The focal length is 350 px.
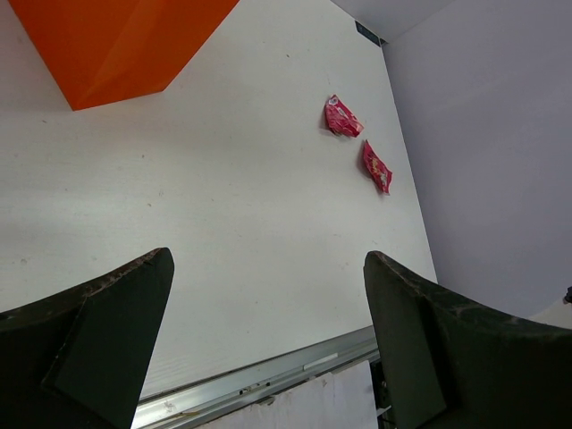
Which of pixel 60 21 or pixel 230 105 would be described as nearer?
pixel 60 21

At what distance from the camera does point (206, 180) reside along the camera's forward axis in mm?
434

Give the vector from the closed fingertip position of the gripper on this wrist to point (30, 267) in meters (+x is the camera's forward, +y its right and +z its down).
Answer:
(0.142, -0.204, 0.025)

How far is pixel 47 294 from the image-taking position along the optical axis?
0.970 feet

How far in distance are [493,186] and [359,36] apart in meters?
0.472

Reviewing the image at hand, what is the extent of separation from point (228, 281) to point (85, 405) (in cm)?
33.7

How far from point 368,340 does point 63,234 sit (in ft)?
1.542

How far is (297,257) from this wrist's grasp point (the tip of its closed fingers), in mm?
364

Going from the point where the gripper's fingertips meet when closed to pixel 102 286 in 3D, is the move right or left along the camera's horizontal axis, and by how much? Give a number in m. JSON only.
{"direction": "left", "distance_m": 0.045}

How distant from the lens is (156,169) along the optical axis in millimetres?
393

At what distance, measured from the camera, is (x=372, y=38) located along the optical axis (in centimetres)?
89.3

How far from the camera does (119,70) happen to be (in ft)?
1.034

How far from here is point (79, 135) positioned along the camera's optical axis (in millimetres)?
345

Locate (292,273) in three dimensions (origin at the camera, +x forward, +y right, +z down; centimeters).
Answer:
(49.6, 1.9, 7.8)

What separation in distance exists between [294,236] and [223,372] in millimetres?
211

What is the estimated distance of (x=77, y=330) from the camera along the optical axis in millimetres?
81

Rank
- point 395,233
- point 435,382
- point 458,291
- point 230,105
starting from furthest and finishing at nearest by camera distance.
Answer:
1. point 458,291
2. point 395,233
3. point 230,105
4. point 435,382

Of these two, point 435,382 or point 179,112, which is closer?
point 435,382

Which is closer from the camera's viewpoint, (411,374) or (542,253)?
(411,374)

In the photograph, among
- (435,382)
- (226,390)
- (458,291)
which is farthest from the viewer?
(458,291)

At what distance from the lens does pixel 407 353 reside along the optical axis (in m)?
0.099

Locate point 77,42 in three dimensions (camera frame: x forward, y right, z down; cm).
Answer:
(29.4, -17.1, -14.9)

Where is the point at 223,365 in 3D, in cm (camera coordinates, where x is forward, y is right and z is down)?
(39.0, -6.2, 16.5)

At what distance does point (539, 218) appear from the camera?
713 millimetres

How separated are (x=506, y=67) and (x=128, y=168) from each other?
816 millimetres

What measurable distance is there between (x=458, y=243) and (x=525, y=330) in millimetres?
848

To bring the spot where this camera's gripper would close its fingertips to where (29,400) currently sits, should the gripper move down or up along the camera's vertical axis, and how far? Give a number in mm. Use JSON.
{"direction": "down", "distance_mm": 19}
